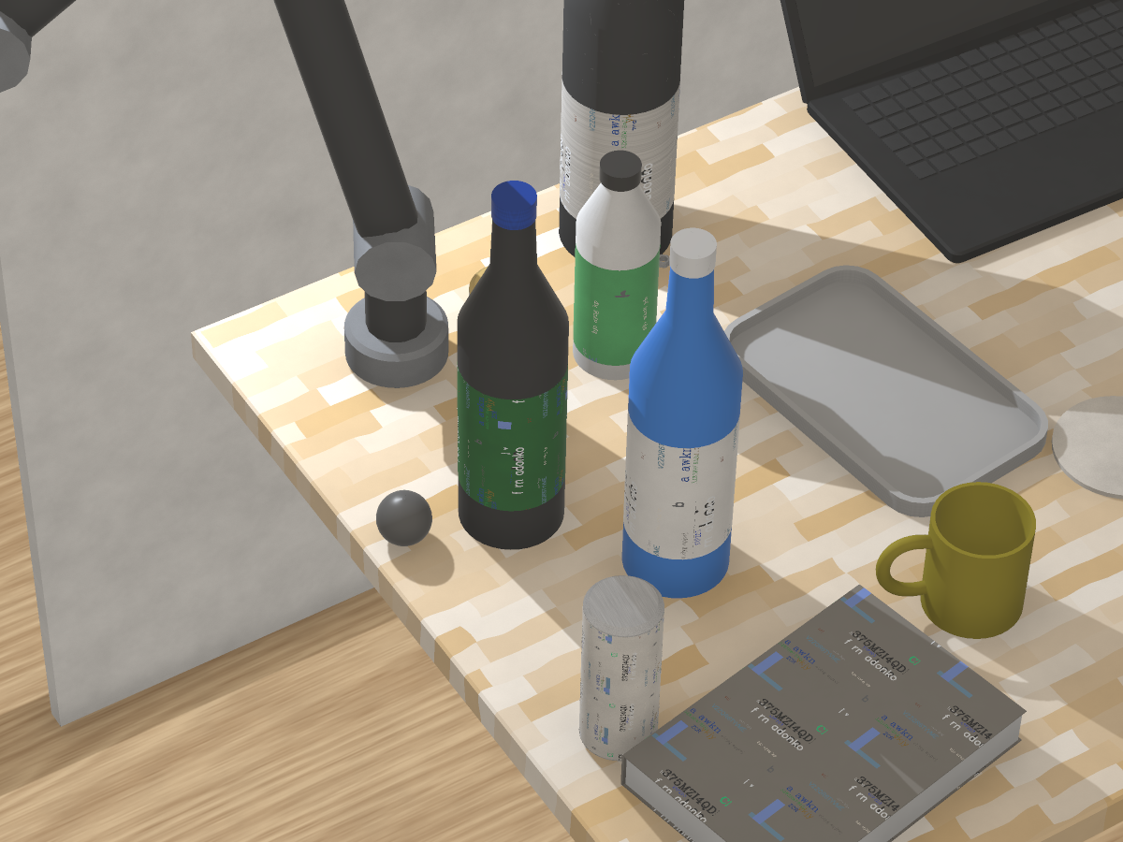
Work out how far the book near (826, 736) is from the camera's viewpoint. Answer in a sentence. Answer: It's about 2.38 m away.
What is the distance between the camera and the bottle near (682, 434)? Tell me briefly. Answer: 2.39 m from the camera.
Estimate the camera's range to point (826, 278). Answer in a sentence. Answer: The depth is 2.72 m.
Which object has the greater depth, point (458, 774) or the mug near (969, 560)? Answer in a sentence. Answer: Point (458, 774) lies farther out.
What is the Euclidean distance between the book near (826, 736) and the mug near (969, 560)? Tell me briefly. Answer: About 0.16 m.
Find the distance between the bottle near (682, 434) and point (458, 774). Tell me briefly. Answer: Around 1.10 m.
